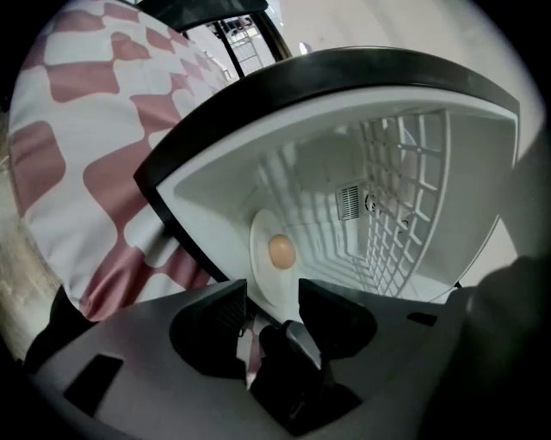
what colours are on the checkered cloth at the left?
The checkered cloth is pink and white.
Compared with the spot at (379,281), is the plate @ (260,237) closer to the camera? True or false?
True
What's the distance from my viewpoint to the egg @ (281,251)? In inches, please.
7.4
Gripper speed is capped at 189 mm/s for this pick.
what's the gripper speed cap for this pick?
The gripper speed cap is 189 mm/s.
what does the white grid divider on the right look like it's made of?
It looks like it's made of plastic.
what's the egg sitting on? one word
Plate
